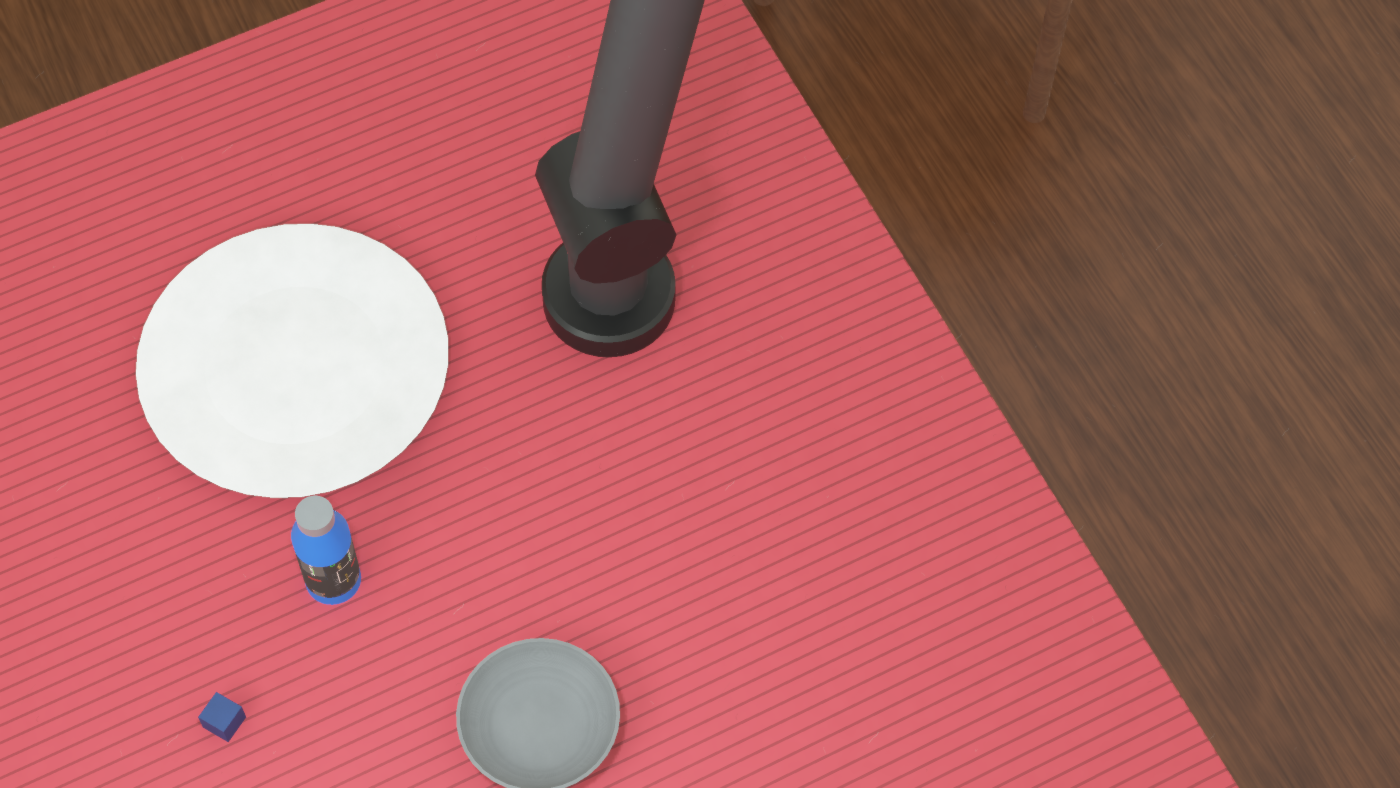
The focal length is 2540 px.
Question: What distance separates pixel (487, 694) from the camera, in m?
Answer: Around 2.07m.

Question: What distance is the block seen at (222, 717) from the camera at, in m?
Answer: It's 2.04m away.

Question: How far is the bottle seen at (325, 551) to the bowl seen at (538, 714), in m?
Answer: Looks like 0.22m.

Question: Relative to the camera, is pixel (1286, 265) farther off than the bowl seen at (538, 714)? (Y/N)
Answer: Y.

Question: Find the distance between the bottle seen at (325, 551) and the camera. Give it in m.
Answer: Somewhere near 2.03m.

